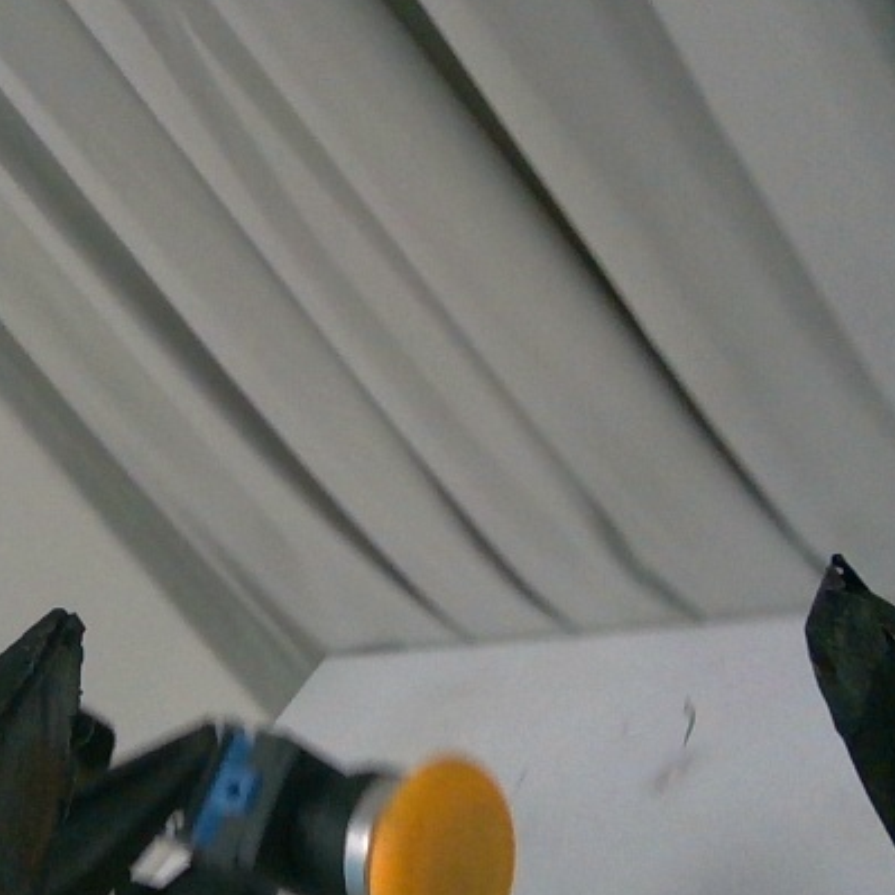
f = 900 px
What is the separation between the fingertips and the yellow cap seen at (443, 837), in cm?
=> roughly 9.0 centimetres
